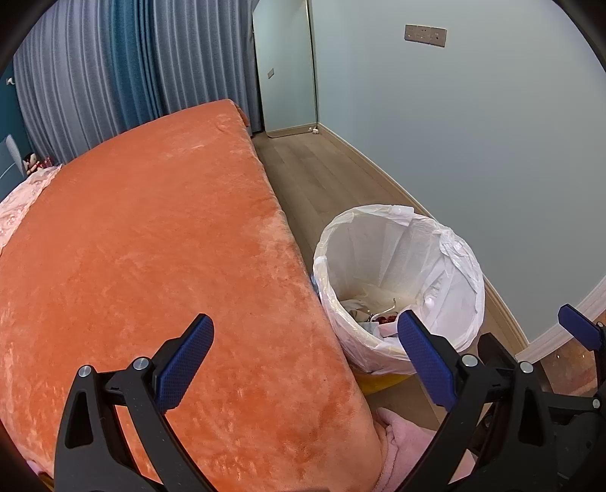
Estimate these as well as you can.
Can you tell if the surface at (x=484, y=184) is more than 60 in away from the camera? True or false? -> False.
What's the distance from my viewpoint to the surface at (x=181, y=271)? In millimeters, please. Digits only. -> 318
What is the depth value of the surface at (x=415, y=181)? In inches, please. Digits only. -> 42.2
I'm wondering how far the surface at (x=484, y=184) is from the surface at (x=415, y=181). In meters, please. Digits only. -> 0.424
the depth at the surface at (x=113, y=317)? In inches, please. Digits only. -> 10.1
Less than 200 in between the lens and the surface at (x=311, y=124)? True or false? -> True.
